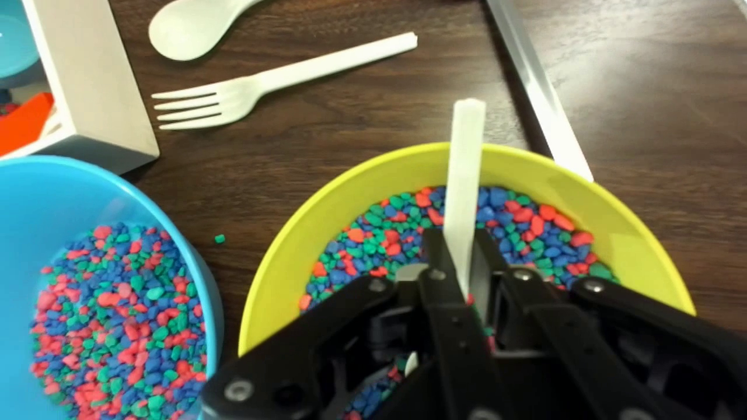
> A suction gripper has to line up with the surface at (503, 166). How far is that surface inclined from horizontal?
67 deg
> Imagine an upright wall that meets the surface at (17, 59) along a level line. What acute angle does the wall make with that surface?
70 deg
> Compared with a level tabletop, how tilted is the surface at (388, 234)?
17 deg
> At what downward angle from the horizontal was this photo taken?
81 deg
